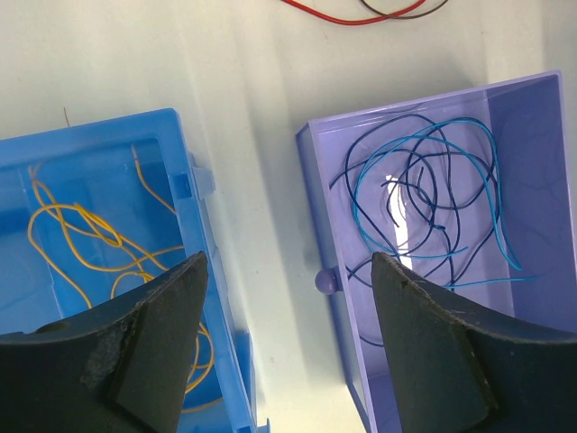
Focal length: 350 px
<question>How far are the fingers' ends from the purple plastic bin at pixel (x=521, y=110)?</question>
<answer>22.5 cm</answer>
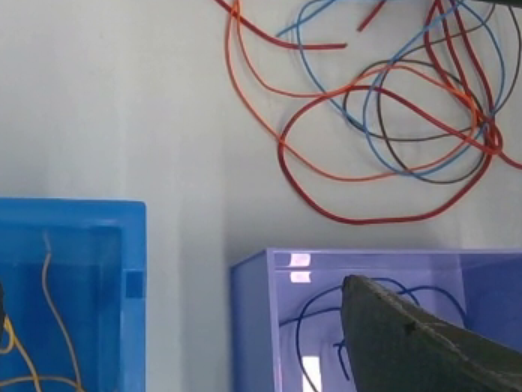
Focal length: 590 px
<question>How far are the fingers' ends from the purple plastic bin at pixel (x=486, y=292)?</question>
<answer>30.4 cm</answer>
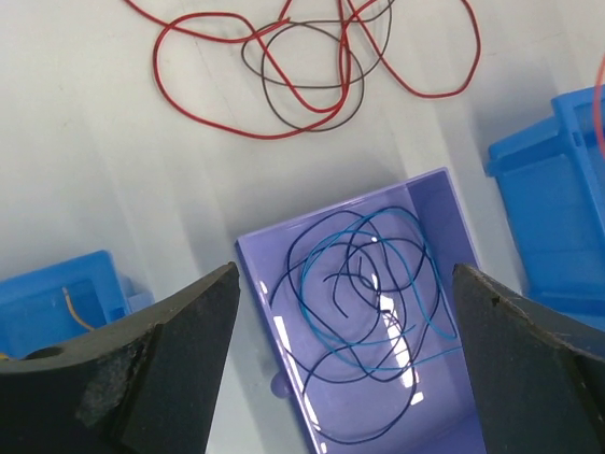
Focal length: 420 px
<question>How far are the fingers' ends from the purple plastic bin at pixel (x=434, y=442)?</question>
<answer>28.7 cm</answer>
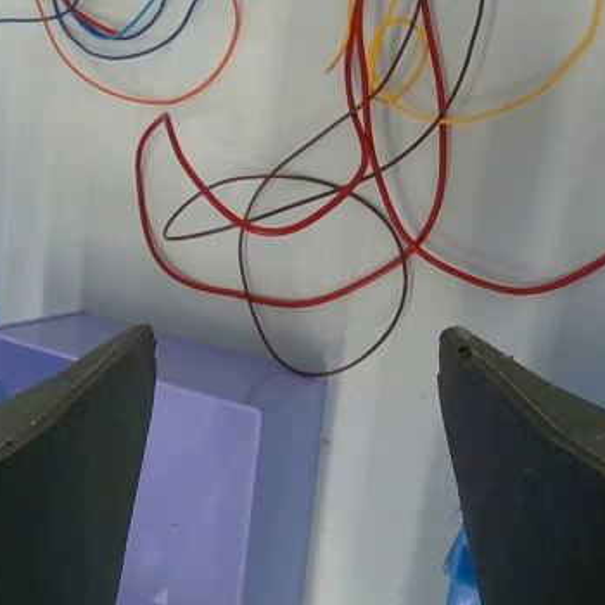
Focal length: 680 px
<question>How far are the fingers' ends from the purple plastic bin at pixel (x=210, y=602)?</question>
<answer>29.1 cm</answer>
